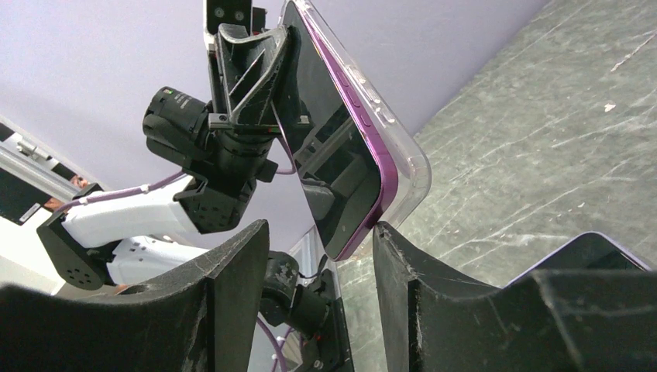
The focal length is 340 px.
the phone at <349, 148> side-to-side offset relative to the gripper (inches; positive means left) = -0.5
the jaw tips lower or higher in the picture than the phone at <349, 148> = lower
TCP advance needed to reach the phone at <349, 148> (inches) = 1.1
